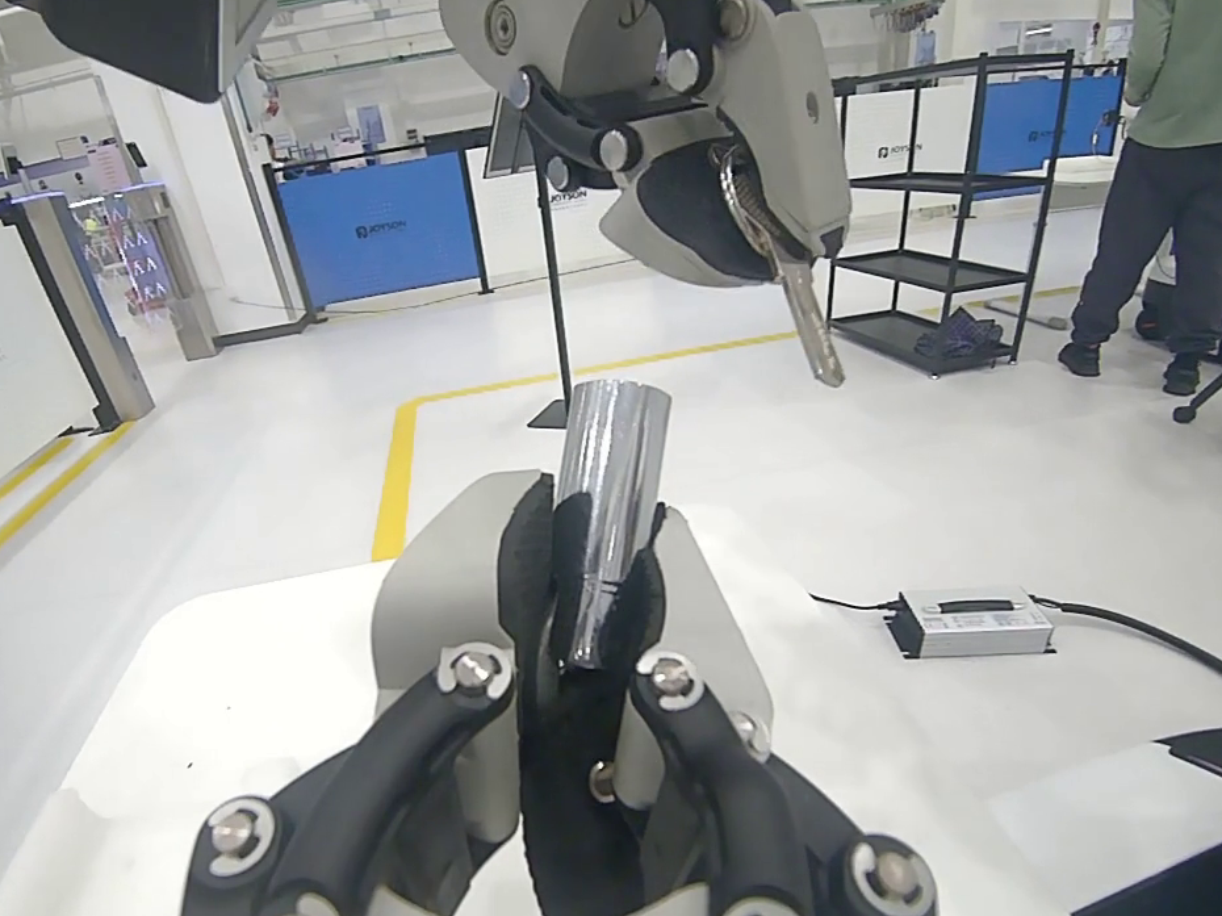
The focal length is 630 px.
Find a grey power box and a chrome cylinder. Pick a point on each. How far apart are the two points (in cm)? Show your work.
Grey power box: pixel (930, 624), depth ≈ 123.3 cm
Chrome cylinder: pixel (615, 427), depth ≈ 10.8 cm
Difference across the image ≈ 80.4 cm
Depth difference = 123.3 − 10.8 = 112.5 cm
Total distance = √(difference across the image² + depth difference²) = √(80.4² + 112.5²) = 138.3 cm
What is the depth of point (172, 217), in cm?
421.9
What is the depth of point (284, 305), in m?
4.791
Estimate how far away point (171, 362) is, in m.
4.630
